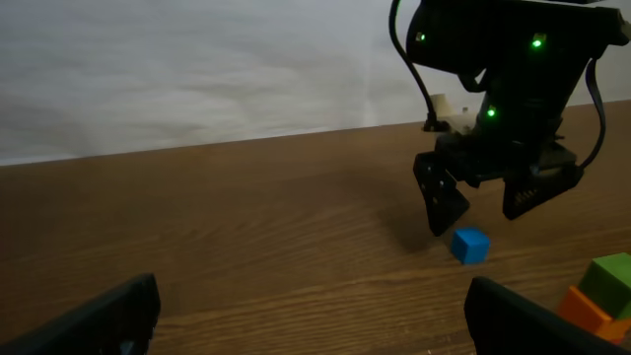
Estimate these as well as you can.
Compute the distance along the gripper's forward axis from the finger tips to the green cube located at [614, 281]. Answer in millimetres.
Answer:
Approx. 95mm
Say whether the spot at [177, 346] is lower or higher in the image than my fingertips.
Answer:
Lower
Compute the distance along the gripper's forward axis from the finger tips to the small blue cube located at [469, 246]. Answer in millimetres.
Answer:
Approx. 200mm
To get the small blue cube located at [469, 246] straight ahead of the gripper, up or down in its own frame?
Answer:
Down
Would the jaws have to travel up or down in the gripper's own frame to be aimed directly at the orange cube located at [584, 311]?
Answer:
Down
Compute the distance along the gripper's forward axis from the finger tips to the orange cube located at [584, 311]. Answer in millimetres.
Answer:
Approx. 100mm
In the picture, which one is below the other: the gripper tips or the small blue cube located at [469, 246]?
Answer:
The gripper tips
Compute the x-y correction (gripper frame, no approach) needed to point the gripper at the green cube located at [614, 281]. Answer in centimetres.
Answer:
Right: 19.2cm and down: 7.6cm
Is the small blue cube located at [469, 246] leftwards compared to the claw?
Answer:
No
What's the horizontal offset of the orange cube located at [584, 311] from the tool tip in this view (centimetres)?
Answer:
Right: 18.9cm
